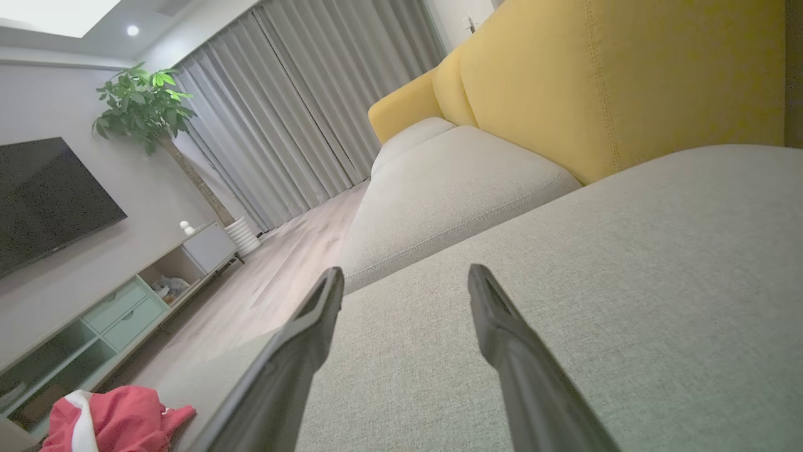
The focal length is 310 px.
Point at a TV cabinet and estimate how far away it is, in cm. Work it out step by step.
Position in the image: (126, 302)
Edges: (87, 309), (129, 355)
Size in pixels = √((129 − 87)² + (355 − 309)²) = 62 px
True size ≈ 34.0 cm
Distance = focal length × true size / size in pixels = 310 × 34.0 / 62 = 170.0 cm
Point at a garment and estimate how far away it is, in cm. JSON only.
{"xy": [112, 417], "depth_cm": 32.9}
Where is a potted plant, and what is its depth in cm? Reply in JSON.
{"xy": [143, 103], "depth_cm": 248.9}
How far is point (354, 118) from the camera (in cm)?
338.6
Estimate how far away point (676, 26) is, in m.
0.403
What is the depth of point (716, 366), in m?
0.166
